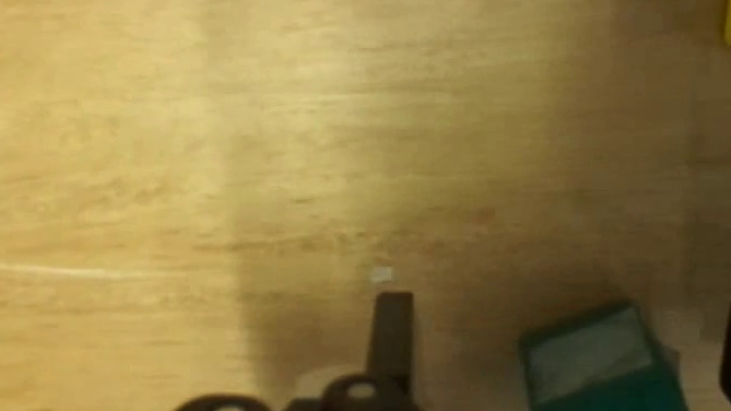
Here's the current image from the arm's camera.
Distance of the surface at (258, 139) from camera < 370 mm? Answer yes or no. yes
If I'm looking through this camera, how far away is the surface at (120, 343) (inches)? 7.3 in
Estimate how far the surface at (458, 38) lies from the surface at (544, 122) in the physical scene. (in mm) 24 mm
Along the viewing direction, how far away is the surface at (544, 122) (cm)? 16.4 cm
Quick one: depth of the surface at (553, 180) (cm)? 16.6 cm
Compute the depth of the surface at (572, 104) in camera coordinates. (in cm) 16.2 cm
